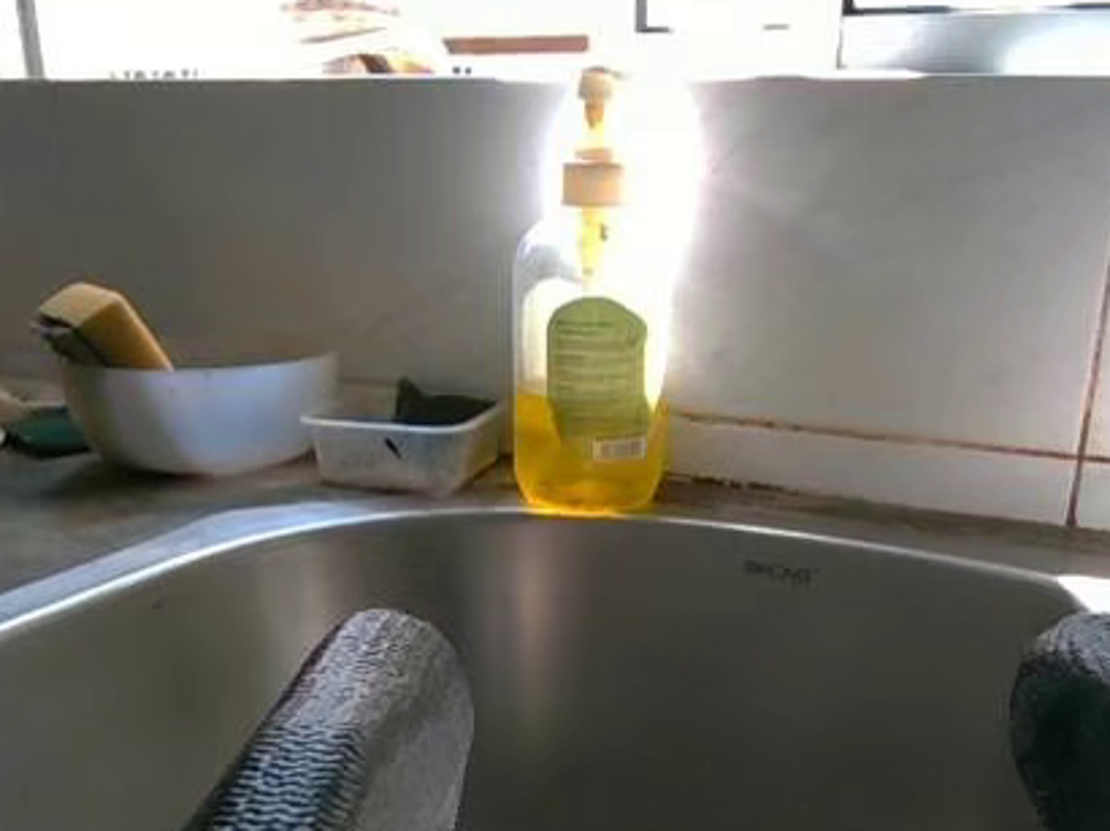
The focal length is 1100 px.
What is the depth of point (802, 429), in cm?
51.9
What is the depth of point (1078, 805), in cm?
9.1
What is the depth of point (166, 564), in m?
0.418
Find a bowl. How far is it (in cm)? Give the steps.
Pixel: (228, 418)
Edge pixels: (75, 419), (302, 414)
Size in the image = √((302 - 75)² + (419 - 414)²) = 227 px
Real size ≈ 10.9 cm
Distance = focal length · real size / size in the image = 1100 · 10.9 / 227 = 52.8 cm
